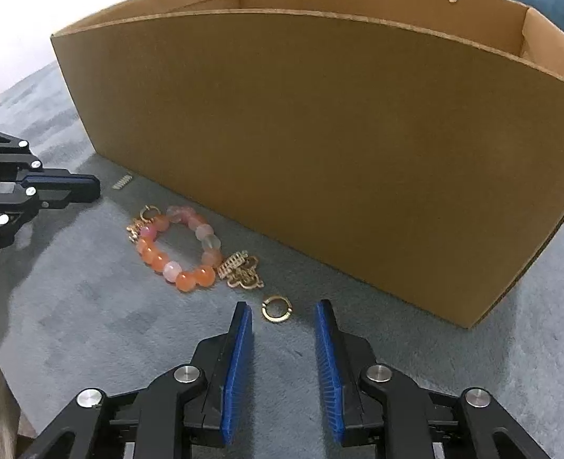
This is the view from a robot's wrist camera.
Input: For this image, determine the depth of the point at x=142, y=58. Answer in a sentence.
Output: The distance from the camera to the point at x=142, y=58 is 11.7 centimetres.
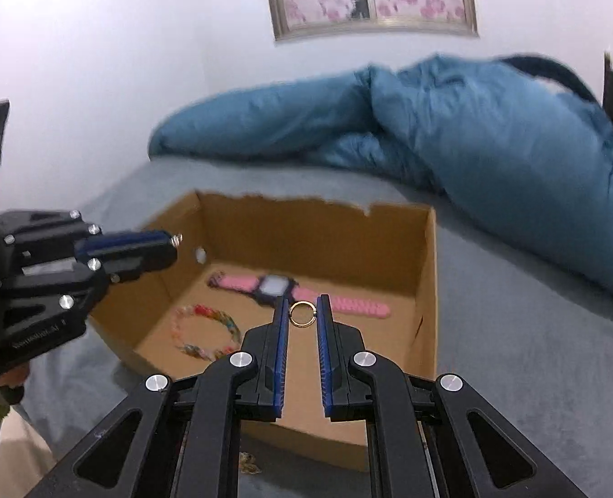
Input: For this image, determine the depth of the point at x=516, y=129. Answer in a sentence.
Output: The distance from the camera to the point at x=516, y=129 is 25.6 centimetres.
